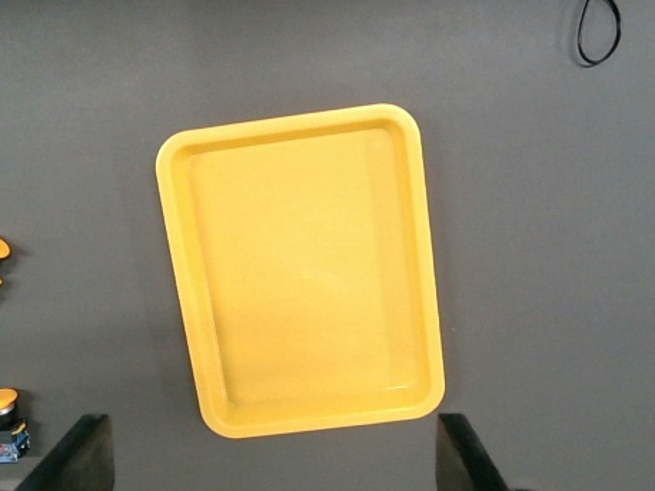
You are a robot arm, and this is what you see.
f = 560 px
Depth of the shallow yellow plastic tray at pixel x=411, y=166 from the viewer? Along the camera's viewing axis, the shallow yellow plastic tray at pixel x=411, y=166 is 55.1 centimeters out.
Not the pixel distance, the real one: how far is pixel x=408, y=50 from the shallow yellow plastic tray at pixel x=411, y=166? Measured in 3D, the distance from pixel x=408, y=50 to the shallow yellow plastic tray at pixel x=411, y=166 is 11.8 centimeters.
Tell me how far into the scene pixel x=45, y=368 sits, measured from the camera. The depth of pixel x=45, y=368 is 62.2 centimeters.
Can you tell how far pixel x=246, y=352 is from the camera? The distance from the camera to pixel x=246, y=352 is 61.6 centimeters.
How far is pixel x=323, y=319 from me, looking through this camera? From the lens, pixel x=323, y=319 is about 60.9 centimeters away.
